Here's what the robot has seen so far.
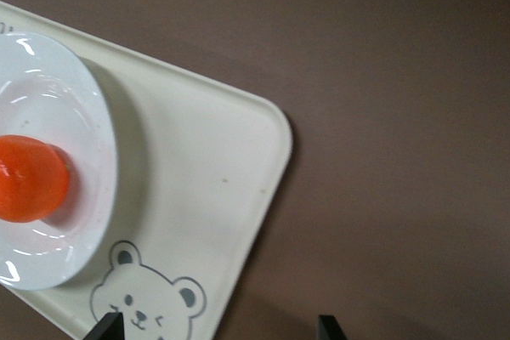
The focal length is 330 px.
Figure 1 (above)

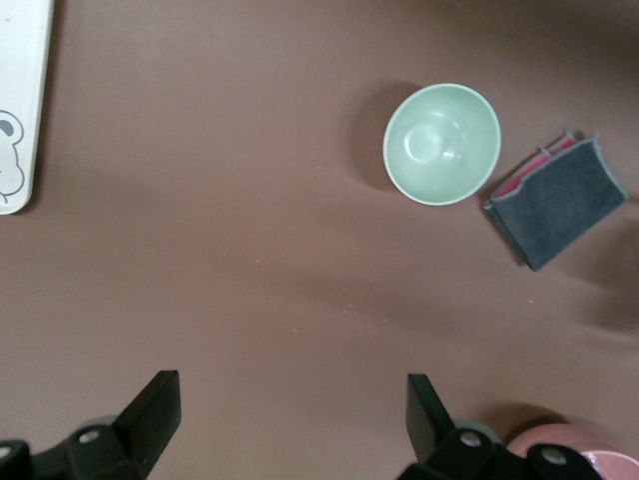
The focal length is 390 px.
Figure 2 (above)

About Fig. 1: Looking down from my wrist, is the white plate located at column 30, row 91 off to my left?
yes

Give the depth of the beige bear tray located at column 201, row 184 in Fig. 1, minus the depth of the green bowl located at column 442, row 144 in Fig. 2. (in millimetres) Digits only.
-166

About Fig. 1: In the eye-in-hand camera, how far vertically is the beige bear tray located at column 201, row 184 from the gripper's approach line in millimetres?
up 63

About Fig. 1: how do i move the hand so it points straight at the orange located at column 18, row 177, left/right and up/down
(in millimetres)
left 168 and up 69

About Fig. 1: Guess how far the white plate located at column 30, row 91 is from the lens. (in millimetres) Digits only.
310

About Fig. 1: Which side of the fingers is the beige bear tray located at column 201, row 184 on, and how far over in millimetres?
left 24

